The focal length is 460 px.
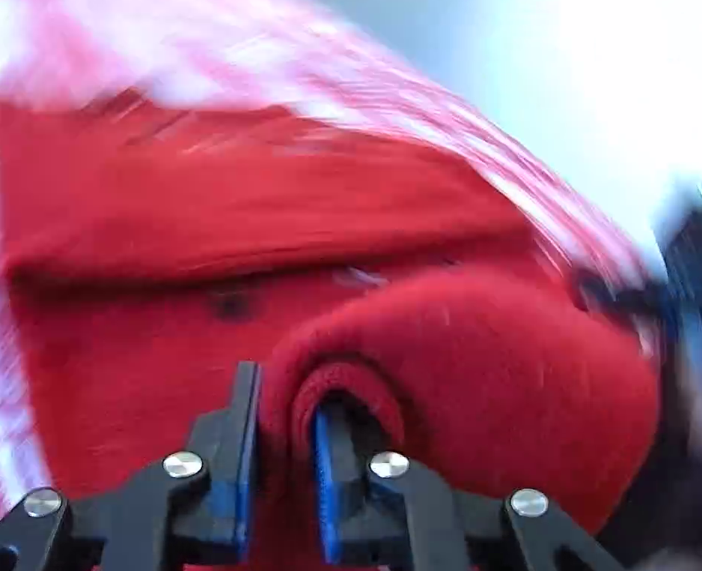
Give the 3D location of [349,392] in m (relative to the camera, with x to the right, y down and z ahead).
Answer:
(0.000, 0.023, 0.099)

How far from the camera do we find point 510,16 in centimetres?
134.3

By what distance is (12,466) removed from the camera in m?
0.11

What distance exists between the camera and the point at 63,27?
368mm

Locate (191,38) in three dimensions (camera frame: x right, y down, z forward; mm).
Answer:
(-186, -301, 479)

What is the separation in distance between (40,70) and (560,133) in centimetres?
138.2

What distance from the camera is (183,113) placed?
31.7 centimetres

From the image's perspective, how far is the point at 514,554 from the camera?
0.205ft

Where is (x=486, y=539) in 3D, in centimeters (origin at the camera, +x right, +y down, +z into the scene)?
(2.5, 4.3, 6.8)

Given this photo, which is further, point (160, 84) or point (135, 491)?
point (160, 84)

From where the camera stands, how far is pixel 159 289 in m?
0.18

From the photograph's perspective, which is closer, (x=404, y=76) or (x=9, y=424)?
(x=9, y=424)

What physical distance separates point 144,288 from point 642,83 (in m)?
1.42

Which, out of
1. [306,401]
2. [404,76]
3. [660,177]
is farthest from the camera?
[660,177]

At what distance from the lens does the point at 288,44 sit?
621mm

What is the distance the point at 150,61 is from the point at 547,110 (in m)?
1.28

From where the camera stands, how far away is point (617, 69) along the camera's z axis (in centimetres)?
110.9

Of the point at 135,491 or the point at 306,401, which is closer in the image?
the point at 135,491

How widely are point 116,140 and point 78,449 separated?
0.20 m

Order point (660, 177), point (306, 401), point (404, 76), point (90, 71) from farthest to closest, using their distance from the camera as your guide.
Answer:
point (660, 177), point (404, 76), point (90, 71), point (306, 401)

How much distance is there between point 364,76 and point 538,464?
644 millimetres

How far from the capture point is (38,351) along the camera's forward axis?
141 mm

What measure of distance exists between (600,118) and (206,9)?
1.14 meters
